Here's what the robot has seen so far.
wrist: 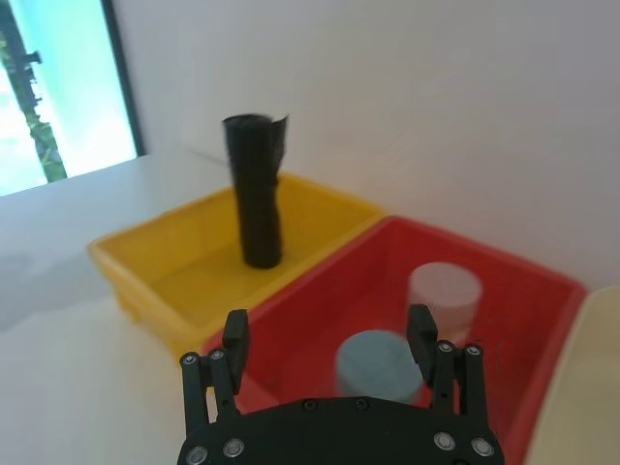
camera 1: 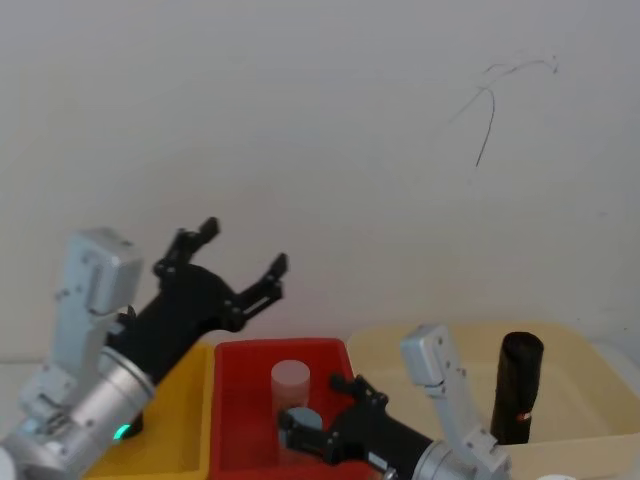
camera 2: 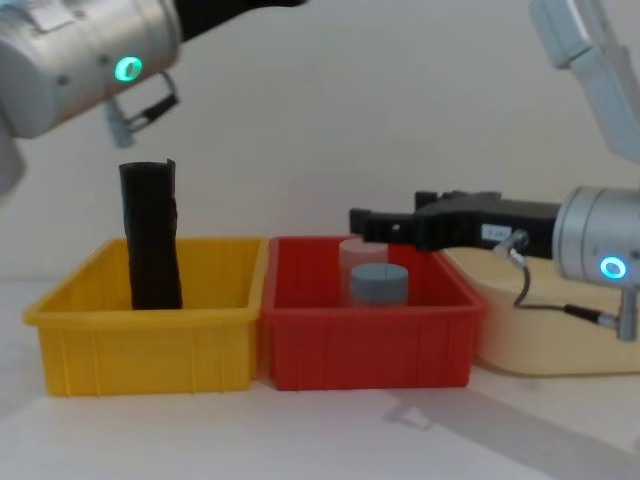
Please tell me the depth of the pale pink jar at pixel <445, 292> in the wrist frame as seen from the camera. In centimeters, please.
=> 27.0
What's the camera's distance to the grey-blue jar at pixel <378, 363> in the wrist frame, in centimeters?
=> 21.5
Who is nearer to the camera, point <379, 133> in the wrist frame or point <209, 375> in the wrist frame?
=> point <209, 375> in the wrist frame
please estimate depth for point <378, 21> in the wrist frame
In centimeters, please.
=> 39.0
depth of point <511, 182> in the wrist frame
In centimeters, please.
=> 36.9
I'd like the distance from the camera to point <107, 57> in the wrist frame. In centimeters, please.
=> 81.7
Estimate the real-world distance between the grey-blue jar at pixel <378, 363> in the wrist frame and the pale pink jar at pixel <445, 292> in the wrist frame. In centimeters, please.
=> 8.6
